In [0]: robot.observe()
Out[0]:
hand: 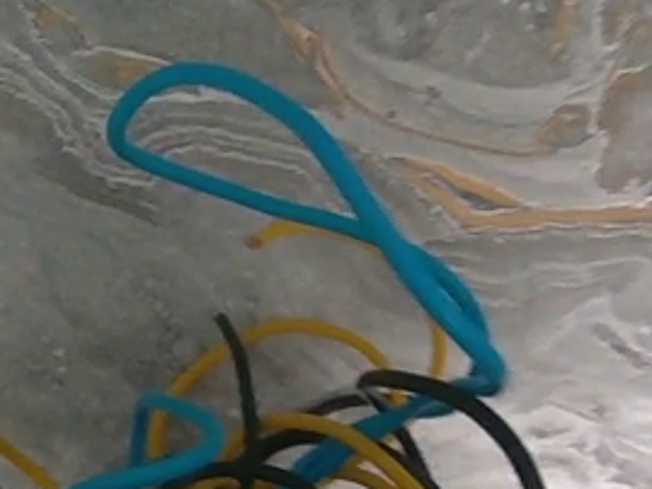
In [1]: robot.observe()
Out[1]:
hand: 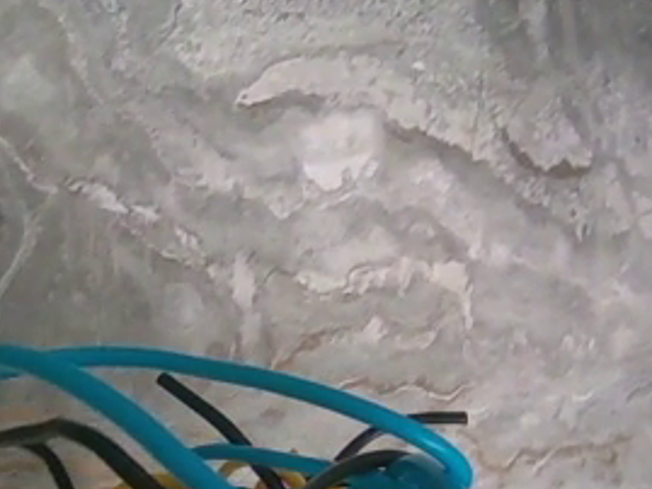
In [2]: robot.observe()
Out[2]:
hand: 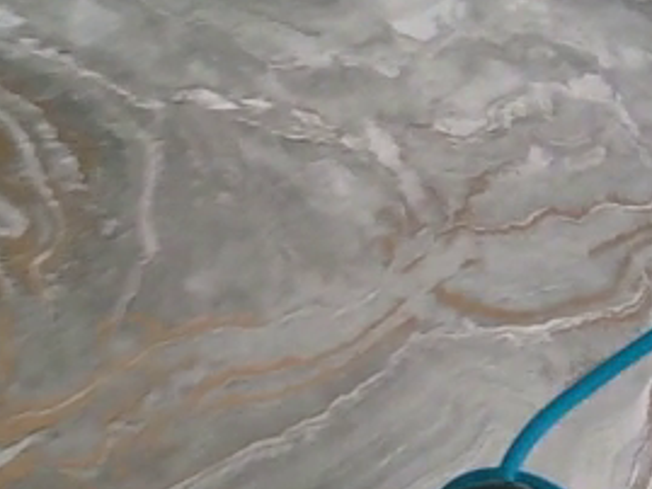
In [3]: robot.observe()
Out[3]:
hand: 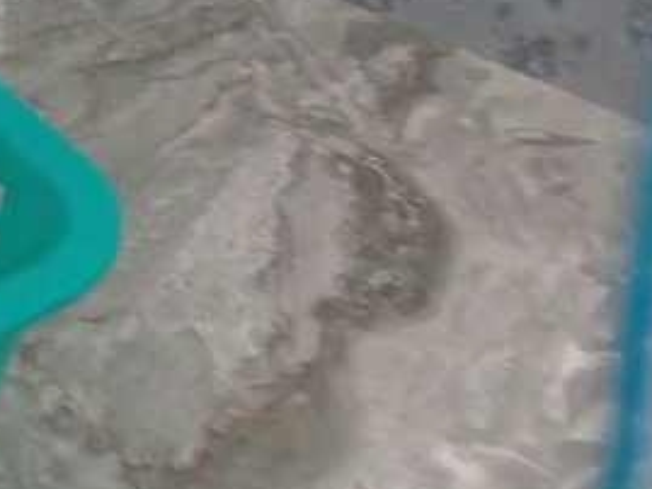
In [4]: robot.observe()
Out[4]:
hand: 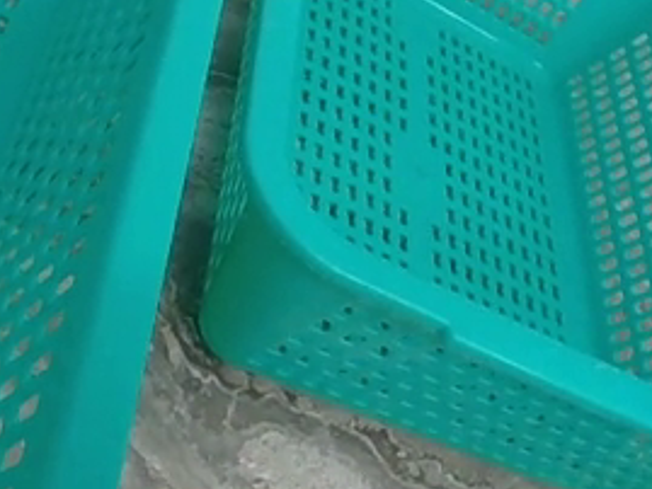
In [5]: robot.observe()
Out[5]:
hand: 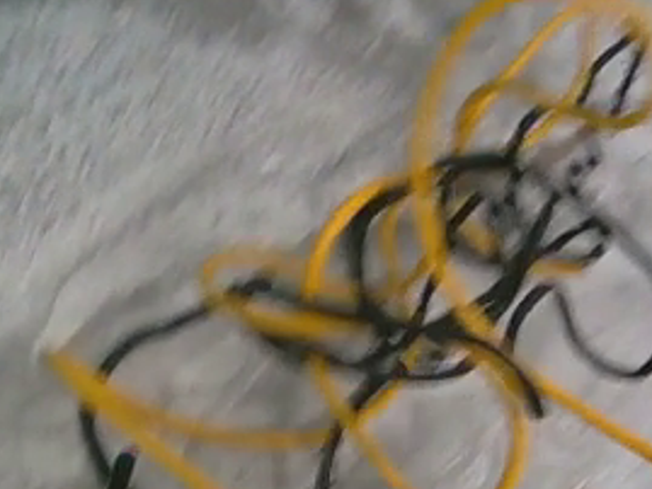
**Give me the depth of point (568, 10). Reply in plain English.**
Looks like 21 cm.

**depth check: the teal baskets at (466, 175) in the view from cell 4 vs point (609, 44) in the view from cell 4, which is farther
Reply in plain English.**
Point (609, 44) in the view from cell 4 is deeper.

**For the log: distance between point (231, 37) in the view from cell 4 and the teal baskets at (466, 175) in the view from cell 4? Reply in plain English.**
It comes to 13 cm.

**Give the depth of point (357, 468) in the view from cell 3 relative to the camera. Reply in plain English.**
Approximately 32 cm.

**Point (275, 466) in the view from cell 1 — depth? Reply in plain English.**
The camera is 13 cm from point (275, 466) in the view from cell 1.

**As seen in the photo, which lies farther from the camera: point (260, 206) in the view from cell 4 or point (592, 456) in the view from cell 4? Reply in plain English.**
point (592, 456) in the view from cell 4

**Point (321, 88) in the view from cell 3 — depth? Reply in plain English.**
That's 49 cm.

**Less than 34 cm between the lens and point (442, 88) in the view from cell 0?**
Yes.

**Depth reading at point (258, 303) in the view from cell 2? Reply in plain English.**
The camera is 14 cm from point (258, 303) in the view from cell 2.

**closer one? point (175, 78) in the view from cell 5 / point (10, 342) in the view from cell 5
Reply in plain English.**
It's point (10, 342) in the view from cell 5.

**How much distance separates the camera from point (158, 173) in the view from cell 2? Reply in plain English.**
Roughly 14 cm.

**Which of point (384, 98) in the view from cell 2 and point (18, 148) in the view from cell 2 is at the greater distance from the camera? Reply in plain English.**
Point (384, 98) in the view from cell 2 is farther.

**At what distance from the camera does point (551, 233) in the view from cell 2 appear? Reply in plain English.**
I'd say 18 cm.

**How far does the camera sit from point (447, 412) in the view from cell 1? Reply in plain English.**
The depth is 21 cm.

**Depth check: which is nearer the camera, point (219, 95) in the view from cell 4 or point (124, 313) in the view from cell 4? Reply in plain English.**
It's point (124, 313) in the view from cell 4.

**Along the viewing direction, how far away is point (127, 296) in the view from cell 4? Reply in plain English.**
Close to 19 cm.

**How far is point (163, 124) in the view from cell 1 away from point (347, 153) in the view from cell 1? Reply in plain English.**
It comes to 4 cm.

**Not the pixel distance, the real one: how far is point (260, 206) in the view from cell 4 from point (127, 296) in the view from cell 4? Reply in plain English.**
Somewhere around 5 cm.

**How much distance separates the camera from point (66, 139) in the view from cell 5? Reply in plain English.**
Roughly 14 cm from the viewpoint.

